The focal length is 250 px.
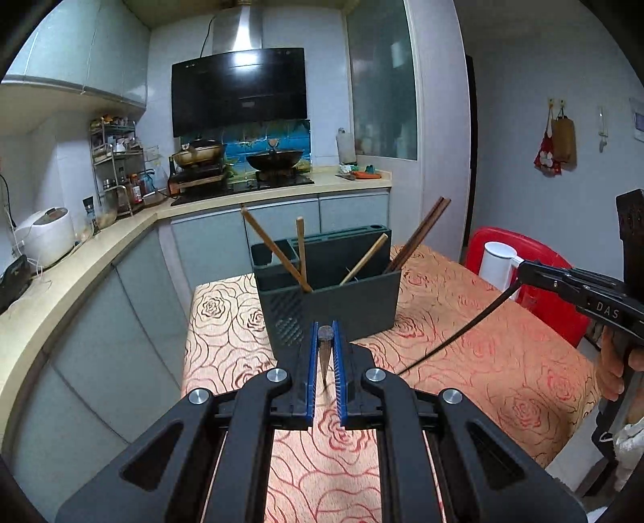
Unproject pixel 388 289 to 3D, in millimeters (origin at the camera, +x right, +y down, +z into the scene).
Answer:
(99, 33, 361)

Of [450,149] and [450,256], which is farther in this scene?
[450,256]

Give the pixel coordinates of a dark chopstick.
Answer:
(324, 354)

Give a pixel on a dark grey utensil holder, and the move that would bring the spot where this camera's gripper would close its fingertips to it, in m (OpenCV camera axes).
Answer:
[330,300], offset (0.013, 0.010, 0.203)

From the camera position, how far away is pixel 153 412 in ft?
1.997

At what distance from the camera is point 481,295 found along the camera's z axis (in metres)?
0.464

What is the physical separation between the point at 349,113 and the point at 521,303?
154.6 centimetres

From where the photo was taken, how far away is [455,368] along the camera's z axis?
0.312 metres

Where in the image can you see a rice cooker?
[44, 235]

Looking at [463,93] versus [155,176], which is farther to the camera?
[155,176]

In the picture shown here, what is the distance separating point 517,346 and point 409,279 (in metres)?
0.293

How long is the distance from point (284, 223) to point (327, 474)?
1.077 meters

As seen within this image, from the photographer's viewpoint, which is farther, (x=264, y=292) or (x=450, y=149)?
(x=450, y=149)

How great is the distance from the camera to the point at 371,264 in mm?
382

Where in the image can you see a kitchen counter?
(81,266)

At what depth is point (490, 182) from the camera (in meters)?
1.802

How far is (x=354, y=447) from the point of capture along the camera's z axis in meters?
0.227

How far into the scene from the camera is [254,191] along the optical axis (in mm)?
1114

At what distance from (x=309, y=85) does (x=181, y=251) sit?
1312 mm

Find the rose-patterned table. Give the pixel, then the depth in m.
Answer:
[483,354], 0.323 m

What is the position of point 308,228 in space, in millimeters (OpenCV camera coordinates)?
(-66, -190, 1210)

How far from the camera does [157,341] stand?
2.689ft
